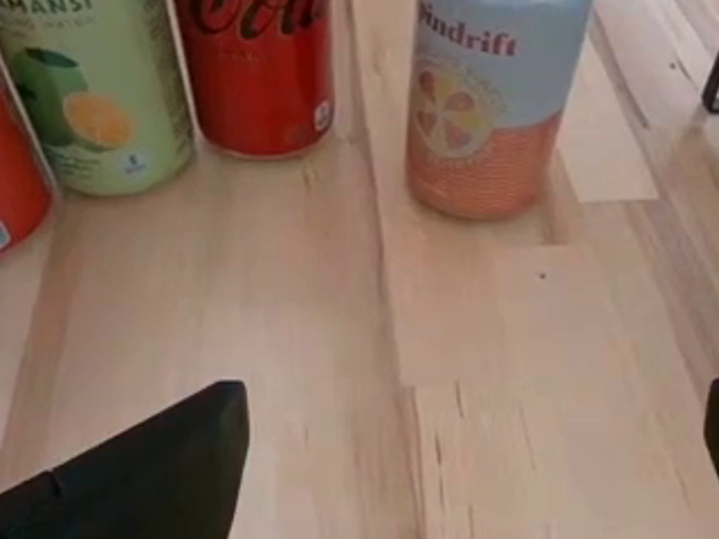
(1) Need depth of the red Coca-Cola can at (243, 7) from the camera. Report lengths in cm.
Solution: 28.4 cm.
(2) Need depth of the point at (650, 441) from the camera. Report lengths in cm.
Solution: 25.6 cm.
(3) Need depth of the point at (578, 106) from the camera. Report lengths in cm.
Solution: 38.1 cm.
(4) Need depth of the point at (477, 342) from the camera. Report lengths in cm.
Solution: 28.3 cm.
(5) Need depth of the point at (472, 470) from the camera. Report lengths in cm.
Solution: 24.9 cm.
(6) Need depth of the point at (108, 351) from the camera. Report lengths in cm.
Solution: 28.1 cm.
